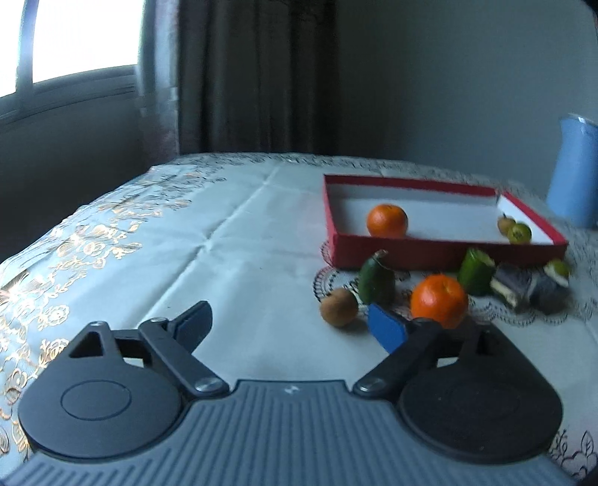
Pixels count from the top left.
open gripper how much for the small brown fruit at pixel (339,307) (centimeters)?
2.6 cm.
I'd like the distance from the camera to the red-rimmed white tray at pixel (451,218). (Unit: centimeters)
33.9 cm.
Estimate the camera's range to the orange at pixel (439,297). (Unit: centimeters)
16.6 cm.
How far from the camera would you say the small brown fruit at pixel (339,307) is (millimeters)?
180 mm.
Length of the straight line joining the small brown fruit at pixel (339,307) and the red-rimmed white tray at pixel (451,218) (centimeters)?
25.8 cm.
